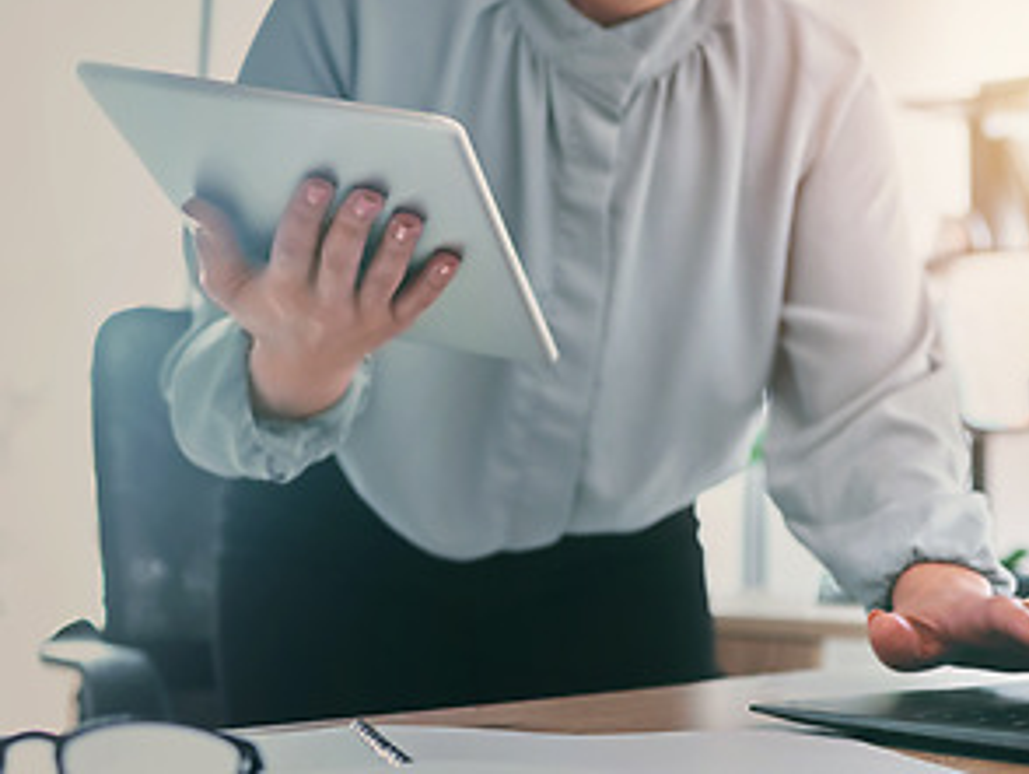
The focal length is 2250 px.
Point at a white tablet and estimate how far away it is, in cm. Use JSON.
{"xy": [348, 152], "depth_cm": 123.8}
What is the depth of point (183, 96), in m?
1.209
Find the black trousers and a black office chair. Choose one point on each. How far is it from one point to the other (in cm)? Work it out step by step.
Black trousers: at (439, 611), depth ≈ 166.4 cm
Black office chair: at (145, 544), depth ≈ 183.5 cm
Gap across the image ≈ 27.1 cm
Depth gap = 183.5 − 166.4 = 17.1 cm
Total distance = √(gap across the image² + depth gap²) = √(27.1² + 17.1²) = 32.0 cm
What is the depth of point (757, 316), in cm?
173.1
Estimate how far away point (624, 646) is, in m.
1.742
